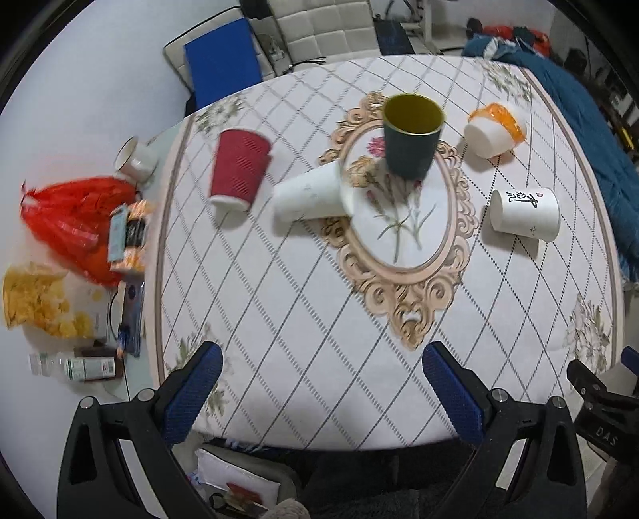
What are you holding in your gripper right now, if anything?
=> Nothing
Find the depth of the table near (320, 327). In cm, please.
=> around 31.2 centimeters
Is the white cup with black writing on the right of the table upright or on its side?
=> On its side
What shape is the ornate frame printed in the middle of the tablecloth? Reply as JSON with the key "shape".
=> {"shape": "oval"}
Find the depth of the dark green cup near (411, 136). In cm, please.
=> around 21.7 centimeters
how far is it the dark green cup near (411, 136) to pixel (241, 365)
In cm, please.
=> around 36.9 centimeters
